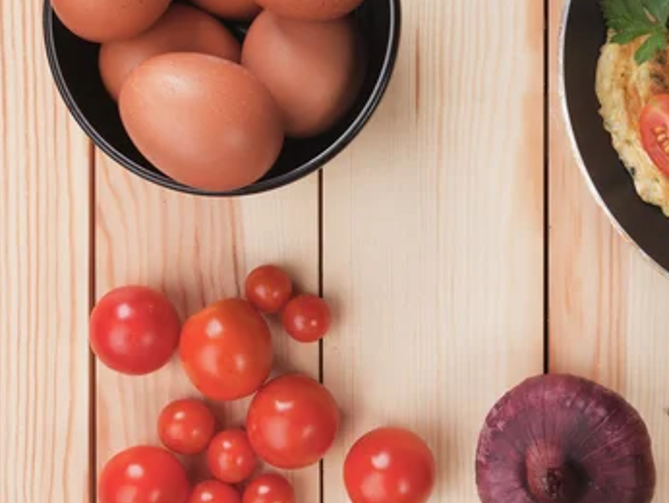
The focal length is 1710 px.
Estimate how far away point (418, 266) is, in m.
0.66
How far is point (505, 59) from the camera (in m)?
0.66
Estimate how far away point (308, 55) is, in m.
0.58
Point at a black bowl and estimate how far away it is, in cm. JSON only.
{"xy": [368, 16], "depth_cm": 61.4}
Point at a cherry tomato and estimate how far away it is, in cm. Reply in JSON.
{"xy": [227, 349], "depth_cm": 63.6}
